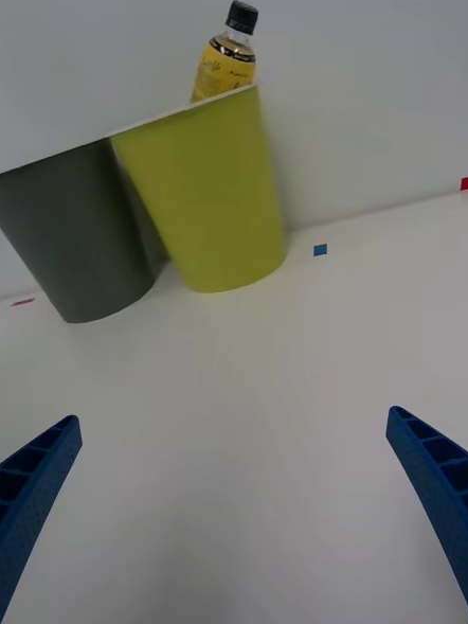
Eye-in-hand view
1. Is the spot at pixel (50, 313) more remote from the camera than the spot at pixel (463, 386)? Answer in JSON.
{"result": true}
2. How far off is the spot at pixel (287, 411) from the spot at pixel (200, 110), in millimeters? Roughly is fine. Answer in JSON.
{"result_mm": 323}
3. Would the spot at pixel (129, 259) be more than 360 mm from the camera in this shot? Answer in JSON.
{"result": true}
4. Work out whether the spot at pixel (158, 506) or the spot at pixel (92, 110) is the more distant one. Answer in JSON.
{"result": "spot at pixel (92, 110)"}
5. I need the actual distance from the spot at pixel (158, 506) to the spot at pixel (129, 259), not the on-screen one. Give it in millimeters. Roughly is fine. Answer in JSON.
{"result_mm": 394}
